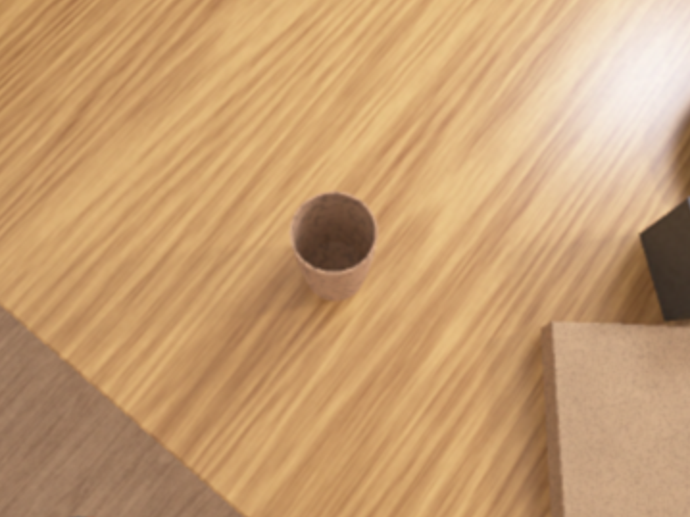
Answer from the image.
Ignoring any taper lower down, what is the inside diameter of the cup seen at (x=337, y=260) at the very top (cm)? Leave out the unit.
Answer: 5
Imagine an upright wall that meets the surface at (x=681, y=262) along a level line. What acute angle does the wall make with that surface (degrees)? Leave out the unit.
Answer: 0
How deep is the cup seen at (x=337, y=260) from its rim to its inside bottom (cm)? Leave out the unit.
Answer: 7
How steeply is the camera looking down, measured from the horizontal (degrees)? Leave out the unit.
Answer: 72
